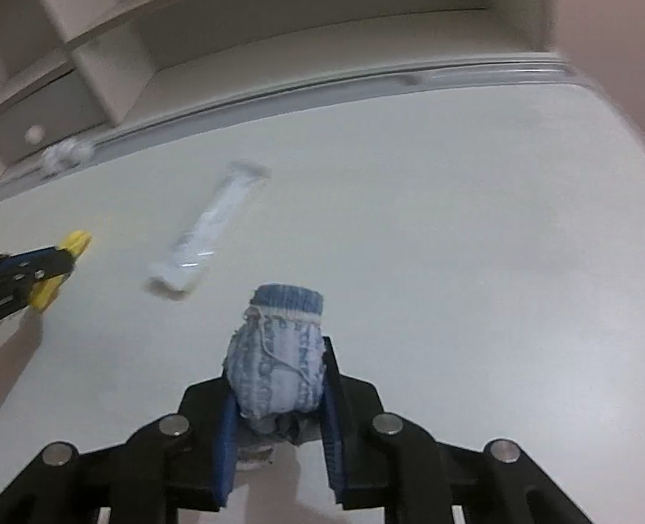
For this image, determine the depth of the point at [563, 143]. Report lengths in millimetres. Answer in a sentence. The point at [563, 143] lies at roughly 231 mm from the camera.
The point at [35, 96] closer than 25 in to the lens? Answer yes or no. Yes.
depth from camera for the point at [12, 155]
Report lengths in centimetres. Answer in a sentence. The point at [12, 155] sits 41.6 cm from the camera.
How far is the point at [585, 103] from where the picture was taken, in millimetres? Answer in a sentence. Relative to the camera, the point at [585, 103] sits at a depth of 254 mm.
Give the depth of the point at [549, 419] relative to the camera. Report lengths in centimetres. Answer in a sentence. The distance between the lens and the point at [549, 419] is 13.9 cm.
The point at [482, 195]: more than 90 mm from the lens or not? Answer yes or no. Yes.
